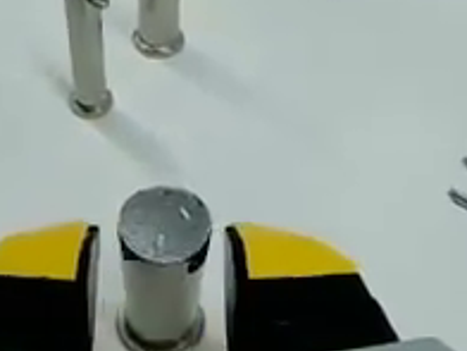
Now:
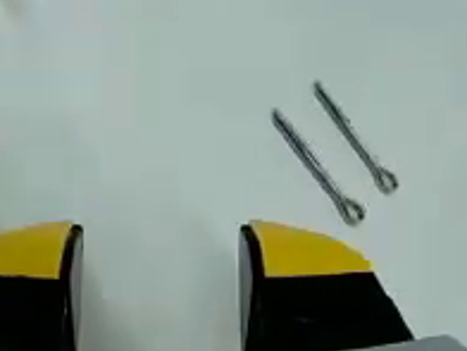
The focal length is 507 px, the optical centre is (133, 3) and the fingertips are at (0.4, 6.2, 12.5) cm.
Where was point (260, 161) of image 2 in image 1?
[461, 234]
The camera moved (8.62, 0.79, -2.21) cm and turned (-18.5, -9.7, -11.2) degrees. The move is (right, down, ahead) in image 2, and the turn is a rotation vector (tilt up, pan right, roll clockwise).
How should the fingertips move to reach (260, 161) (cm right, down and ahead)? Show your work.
Match in image 1: (461, 234)
Lens distortion: too large to triangulate
Depth ≈ 16.8 cm
Right of the camera ≈ 4.5 cm
Down from the camera ≈ 5.5 cm
Offset = (right, down, depth) − fingertips = (4.5, 5.5, 16.8) − (0.4, 6.2, 12.5) = (4.1, -0.7, 4.3) cm
Between the fingers? no
